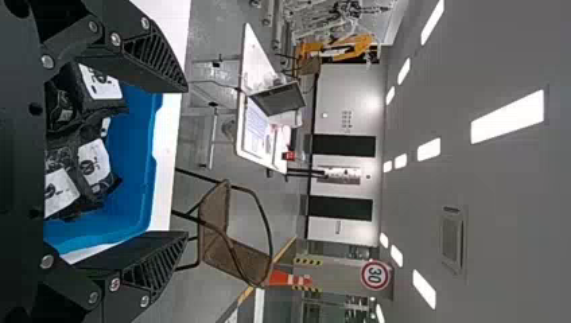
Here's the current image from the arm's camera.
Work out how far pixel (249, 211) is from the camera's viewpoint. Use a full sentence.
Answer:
Pixel (249, 211) is at a depth of 4.258 m.
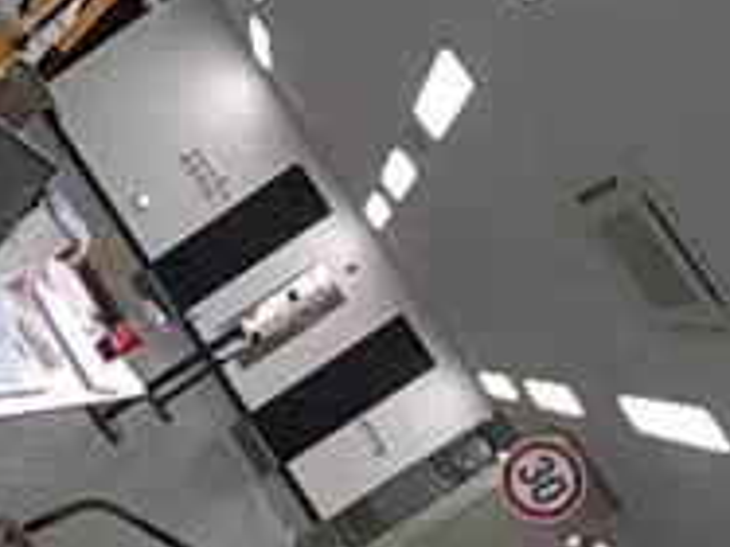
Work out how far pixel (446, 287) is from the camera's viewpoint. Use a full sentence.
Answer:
Pixel (446, 287) is at a depth of 8.655 m.
